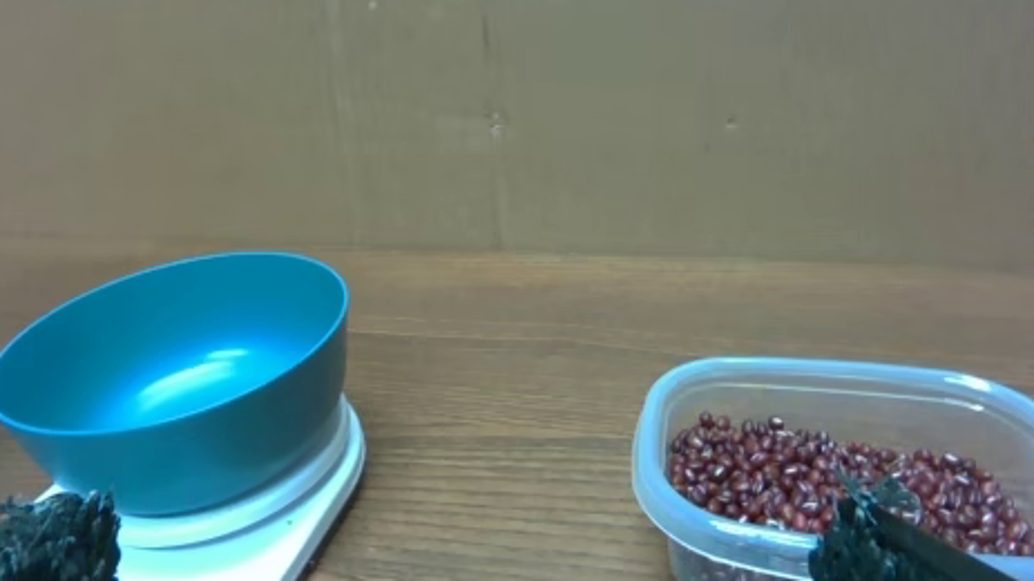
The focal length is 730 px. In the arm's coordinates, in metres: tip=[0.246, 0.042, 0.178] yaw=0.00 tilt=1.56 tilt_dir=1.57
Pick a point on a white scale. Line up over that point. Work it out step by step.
White scale: pixel (215, 562)
Spot straight below the gripper: below the image
Offset right in the image ≈ -0.128 m
Offset up in the image ≈ 0.161 m
Image right, in the arm's axes = (cos(yaw), sin(yaw)) = (cos(0.00), sin(0.00)) = (1.000, 0.000)
Image up, in the arm's axes = (-sin(yaw), cos(yaw)) = (0.000, 1.000)
Move = offset right * image right + offset up * image up = -0.128 * (1.000, 0.000) + 0.161 * (0.000, 1.000) = (-0.128, 0.161) m
Target = tip + move = (0.246, 0.042) + (-0.128, 0.161) = (0.118, 0.203) m
Length of the move = sqrt((-0.128)^2 + 0.161^2) = 0.206 m
Lined up to begin with (within 0.02 m)? 0.206 >= 0.02, so no
